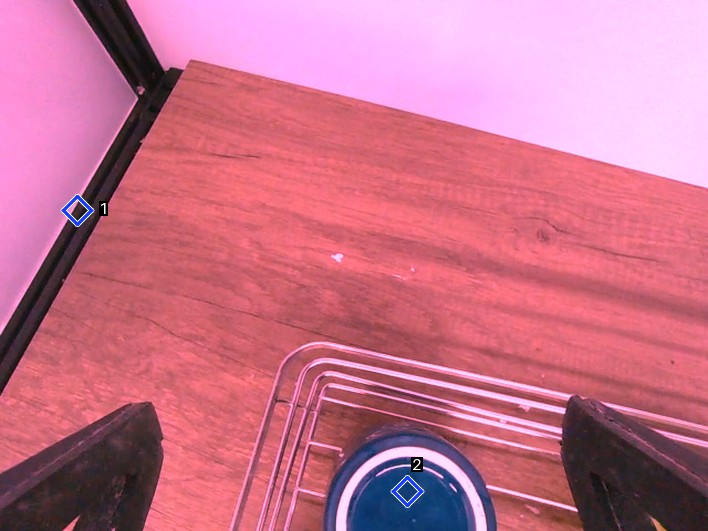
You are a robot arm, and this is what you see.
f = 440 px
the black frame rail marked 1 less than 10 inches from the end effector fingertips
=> No.
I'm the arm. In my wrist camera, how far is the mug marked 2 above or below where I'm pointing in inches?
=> Down by 4.4 inches.
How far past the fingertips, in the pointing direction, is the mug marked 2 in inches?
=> 2.8 inches.
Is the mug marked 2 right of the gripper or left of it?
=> Right.
